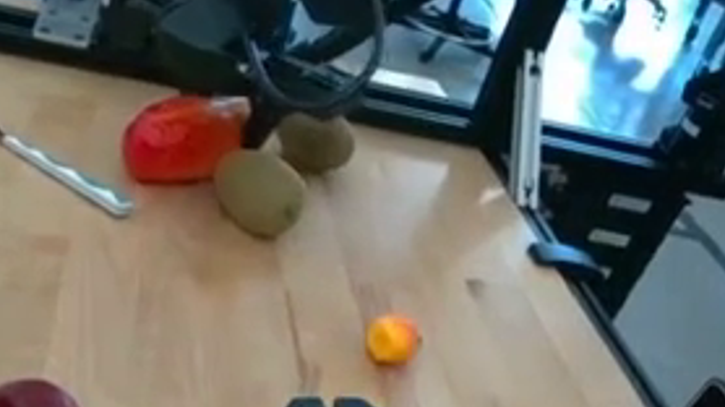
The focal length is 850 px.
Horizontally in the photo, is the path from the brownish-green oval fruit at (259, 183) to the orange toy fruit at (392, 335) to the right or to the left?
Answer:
right
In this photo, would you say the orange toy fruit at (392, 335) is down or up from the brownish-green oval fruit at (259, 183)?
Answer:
down
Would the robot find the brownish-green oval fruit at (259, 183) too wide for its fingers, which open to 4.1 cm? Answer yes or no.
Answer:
yes
